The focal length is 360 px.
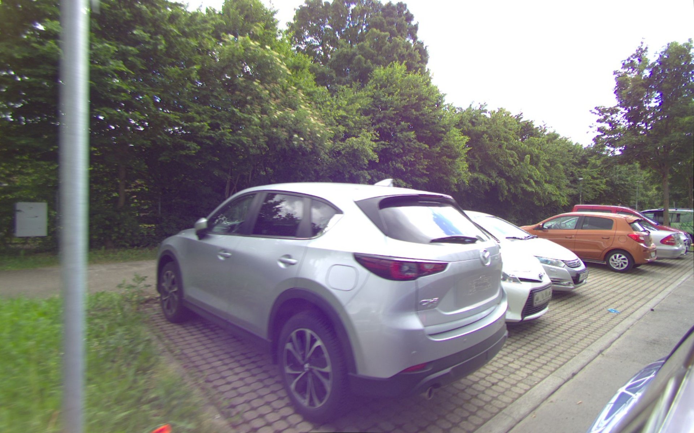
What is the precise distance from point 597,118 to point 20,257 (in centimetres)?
2351

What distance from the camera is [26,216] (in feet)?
29.9

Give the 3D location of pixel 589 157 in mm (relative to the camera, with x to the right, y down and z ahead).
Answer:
(21853, -4709, 31761)

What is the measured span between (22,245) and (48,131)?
3749 mm

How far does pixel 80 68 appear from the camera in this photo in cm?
148

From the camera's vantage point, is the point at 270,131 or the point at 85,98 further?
the point at 270,131

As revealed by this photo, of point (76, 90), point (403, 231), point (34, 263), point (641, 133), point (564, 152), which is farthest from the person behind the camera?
point (564, 152)

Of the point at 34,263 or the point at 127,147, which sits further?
the point at 127,147

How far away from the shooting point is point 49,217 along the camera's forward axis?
33.1 ft

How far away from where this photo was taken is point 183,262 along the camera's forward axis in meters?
4.05

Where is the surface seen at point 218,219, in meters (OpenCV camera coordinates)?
(-1.35, 0.08, 3.92)

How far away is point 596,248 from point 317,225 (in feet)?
32.3

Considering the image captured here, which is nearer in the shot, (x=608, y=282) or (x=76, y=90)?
(x=76, y=90)

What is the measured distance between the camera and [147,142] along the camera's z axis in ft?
28.6

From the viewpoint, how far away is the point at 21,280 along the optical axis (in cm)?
600

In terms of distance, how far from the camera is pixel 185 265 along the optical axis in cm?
410

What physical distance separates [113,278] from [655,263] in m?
13.9

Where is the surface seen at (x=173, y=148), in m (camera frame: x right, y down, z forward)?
(-4.06, -1.49, 8.64)

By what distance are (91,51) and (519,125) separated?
85.0 ft

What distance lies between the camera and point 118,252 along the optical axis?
9.23 m

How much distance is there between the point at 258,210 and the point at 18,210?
912 centimetres

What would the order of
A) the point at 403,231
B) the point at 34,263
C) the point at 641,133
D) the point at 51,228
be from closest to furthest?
1. the point at 403,231
2. the point at 34,263
3. the point at 51,228
4. the point at 641,133

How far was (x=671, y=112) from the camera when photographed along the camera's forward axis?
15.2 m
